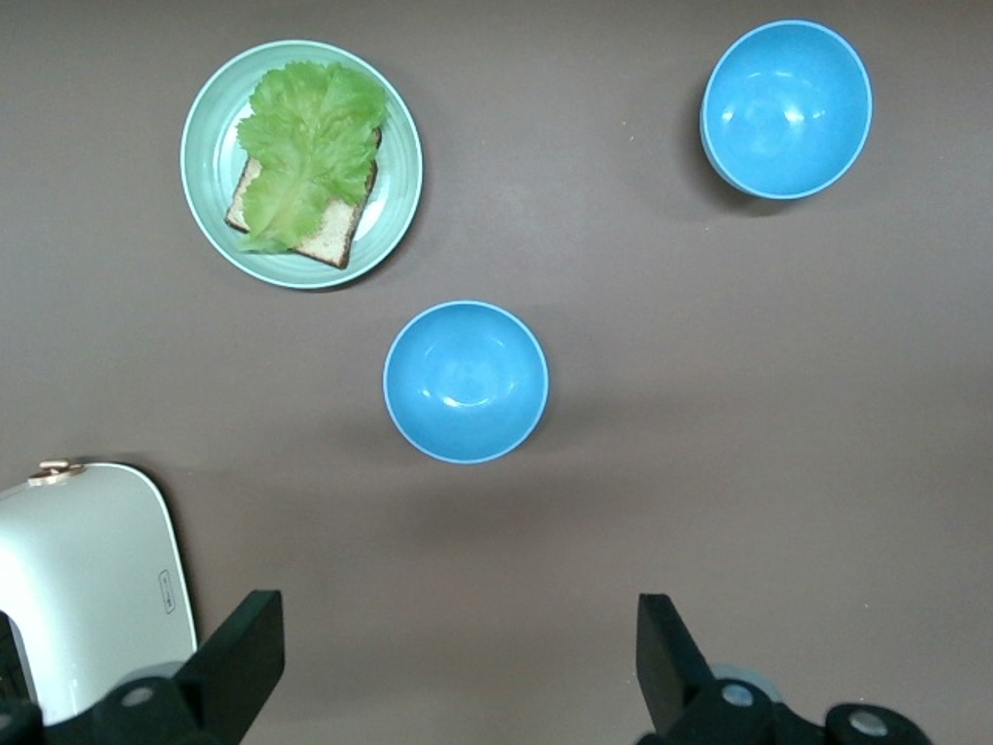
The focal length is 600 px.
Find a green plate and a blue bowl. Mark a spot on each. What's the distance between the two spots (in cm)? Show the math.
Green plate: pixel (211, 155), depth ≈ 50.2 cm
Blue bowl: pixel (787, 97), depth ≈ 50.6 cm
Offset across the image ≈ 48.9 cm
Depth offset = 50.6 - 50.2 = 0.4 cm
Straight-line distance = √(offset across the image² + depth offset²) = √(48.9² + 0.4²) = 48.9 cm
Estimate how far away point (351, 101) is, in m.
0.482
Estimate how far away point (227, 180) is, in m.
0.505
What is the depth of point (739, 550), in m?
0.569
